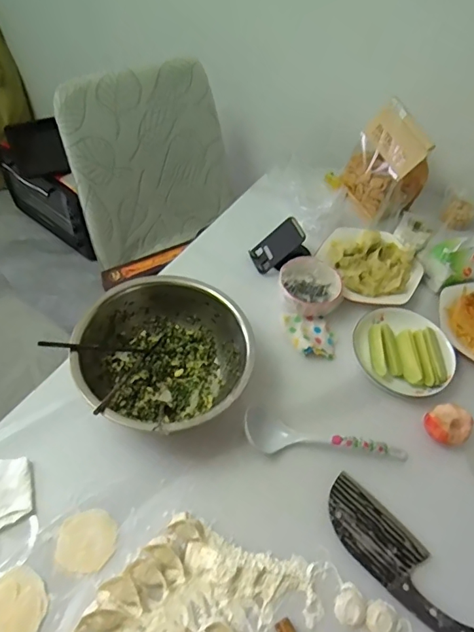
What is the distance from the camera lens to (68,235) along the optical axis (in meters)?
1.999

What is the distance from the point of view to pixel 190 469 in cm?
71.4

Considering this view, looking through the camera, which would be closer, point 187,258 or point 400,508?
point 400,508

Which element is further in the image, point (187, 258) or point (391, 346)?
point (187, 258)

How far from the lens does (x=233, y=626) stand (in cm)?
59.6

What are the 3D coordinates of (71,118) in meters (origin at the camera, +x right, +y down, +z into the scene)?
(-0.380, -0.456, 1.088)

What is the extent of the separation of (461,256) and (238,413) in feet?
1.846

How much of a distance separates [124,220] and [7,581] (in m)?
0.906

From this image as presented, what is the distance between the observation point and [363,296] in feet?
3.044

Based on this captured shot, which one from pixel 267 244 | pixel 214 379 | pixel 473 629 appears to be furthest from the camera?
pixel 267 244

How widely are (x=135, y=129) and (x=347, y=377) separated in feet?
2.695

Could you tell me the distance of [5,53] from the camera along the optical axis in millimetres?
1901

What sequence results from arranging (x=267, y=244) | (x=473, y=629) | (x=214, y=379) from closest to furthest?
1. (x=473, y=629)
2. (x=214, y=379)
3. (x=267, y=244)

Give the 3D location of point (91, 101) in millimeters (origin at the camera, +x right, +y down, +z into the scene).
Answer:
(-340, -505, 1109)

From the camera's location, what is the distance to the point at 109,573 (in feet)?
2.015

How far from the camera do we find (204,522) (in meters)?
0.658

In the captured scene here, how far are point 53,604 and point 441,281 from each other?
852 mm

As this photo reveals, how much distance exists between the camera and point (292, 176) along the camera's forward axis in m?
1.148

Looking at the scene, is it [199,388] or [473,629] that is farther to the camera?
[199,388]

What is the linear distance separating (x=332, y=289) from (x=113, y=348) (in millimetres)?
418

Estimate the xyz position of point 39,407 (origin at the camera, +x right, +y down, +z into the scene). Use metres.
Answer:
(-0.314, 0.145, 0.752)

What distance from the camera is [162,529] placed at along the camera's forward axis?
2.142 feet

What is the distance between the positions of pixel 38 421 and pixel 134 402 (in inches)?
6.03
